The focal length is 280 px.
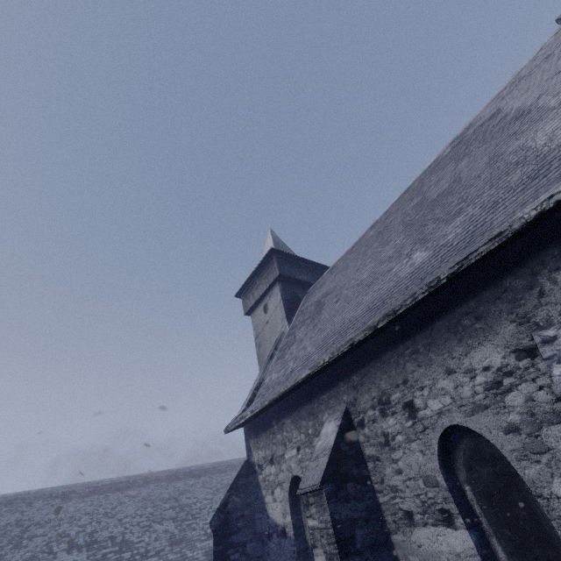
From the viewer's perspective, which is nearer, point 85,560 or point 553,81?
point 553,81

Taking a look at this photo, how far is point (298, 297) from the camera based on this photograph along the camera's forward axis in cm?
1457

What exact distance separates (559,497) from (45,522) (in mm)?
25030

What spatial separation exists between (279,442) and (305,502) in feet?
9.47

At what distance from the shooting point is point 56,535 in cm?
1617

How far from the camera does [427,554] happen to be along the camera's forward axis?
4254 millimetres

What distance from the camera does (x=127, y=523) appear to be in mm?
17828

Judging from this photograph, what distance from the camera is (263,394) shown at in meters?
9.24

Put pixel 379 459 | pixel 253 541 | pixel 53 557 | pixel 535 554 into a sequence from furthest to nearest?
pixel 53 557
pixel 253 541
pixel 379 459
pixel 535 554

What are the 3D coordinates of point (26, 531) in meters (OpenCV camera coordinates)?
(-14.50, 14.35, 16.03)

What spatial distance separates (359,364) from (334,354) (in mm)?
625

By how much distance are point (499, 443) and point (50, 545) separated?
23192 mm

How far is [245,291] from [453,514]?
13.9 m

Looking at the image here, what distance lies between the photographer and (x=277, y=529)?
711cm

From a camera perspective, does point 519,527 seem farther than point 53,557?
No

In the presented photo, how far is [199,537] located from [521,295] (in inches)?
901

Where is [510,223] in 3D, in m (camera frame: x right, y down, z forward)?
(3.09, -0.76, 3.76)

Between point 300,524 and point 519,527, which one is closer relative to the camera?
point 519,527

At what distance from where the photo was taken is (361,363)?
19.6ft

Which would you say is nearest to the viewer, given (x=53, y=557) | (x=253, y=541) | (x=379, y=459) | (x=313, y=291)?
(x=379, y=459)

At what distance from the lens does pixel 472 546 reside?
3.83m

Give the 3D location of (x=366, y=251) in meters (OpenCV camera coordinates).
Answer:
(3.08, -1.05, 9.99)

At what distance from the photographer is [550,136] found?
15.5ft
